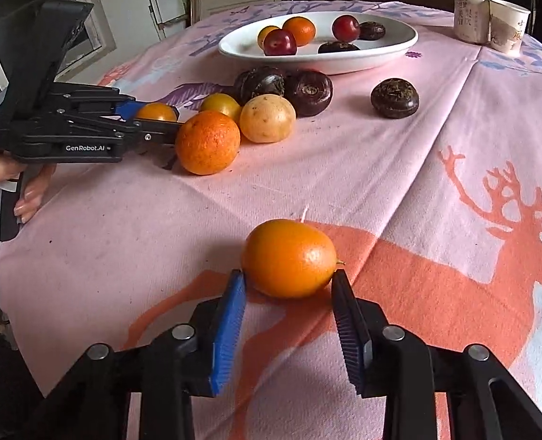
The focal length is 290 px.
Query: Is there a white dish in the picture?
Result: Yes, there is.
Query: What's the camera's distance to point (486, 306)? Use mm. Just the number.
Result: 103
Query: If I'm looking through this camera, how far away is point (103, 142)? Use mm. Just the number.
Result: 157
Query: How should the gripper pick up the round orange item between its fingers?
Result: Close gently on both sides, without squeezing hard.
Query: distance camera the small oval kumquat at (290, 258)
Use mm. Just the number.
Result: 112
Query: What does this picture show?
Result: A gripper's two fingers are poised around a round orange item on a pink patterned tablecloth, with more orange and dark round items, a white dish and another black gripper farther back.
